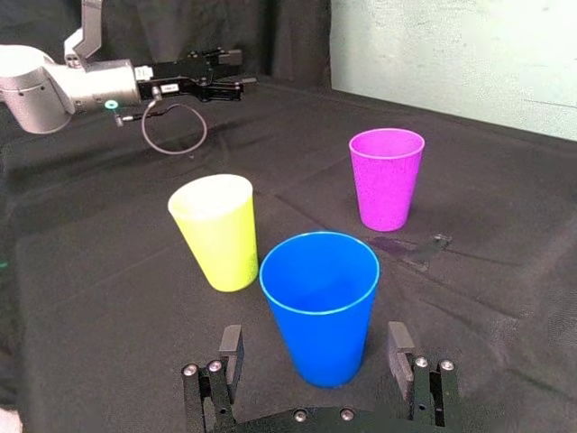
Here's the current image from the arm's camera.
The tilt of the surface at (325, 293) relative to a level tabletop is 83 deg.
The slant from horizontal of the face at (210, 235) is 82 deg.
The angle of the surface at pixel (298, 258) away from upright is 8 deg.
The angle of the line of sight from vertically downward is 55 deg.
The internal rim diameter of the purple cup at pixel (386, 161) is 6 cm.
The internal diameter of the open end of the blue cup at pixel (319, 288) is 6 cm.
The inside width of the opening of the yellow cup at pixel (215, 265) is 6 cm.
